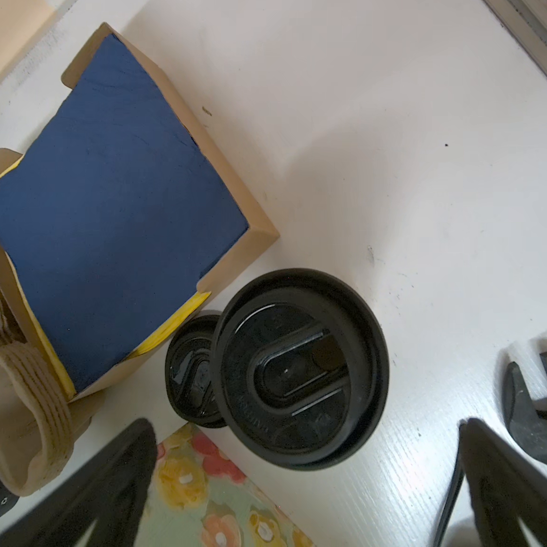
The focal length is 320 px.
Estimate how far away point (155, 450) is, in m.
0.098
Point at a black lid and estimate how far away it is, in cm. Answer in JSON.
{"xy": [301, 353], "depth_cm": 14.2}
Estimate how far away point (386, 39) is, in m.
0.257
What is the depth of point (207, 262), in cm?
23.3
